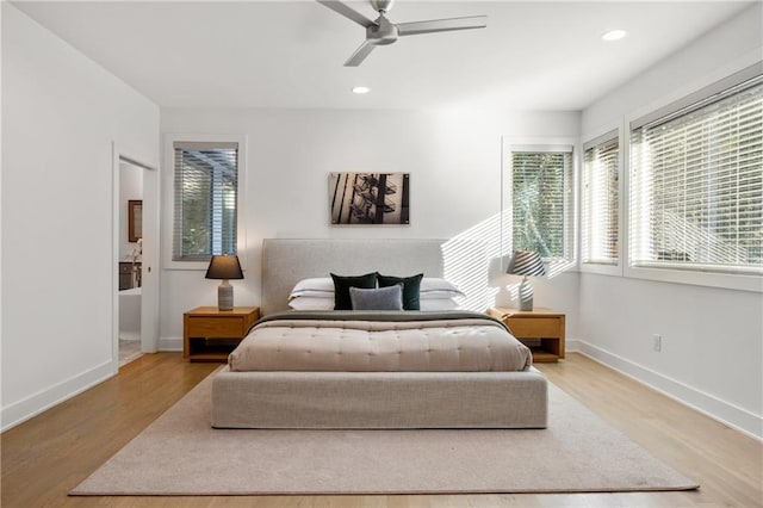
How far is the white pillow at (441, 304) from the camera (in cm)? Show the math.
Edges: (420, 304), (458, 304)
Real size ≈ 34.0 cm
Size in the image = 458 − 420 = 38 px
Focal length ≈ 500 px
Distance = focal length × real size / size in the image = 500 × 34.0 / 38 = 447.4 cm
